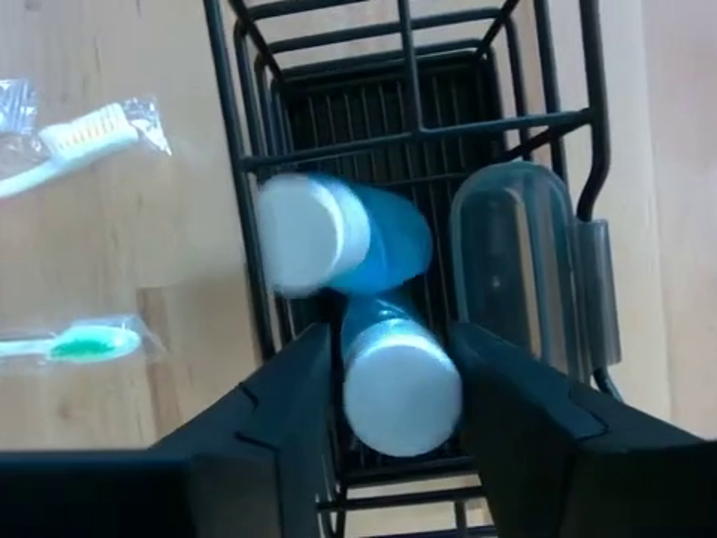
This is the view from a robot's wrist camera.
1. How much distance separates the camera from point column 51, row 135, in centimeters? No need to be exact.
about 18cm
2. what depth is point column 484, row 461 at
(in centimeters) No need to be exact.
about 9cm
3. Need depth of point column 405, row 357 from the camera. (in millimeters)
about 86mm
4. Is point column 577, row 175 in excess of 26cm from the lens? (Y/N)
N
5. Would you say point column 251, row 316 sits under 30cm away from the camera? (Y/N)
Y
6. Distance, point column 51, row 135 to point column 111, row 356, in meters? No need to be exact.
about 0.09m
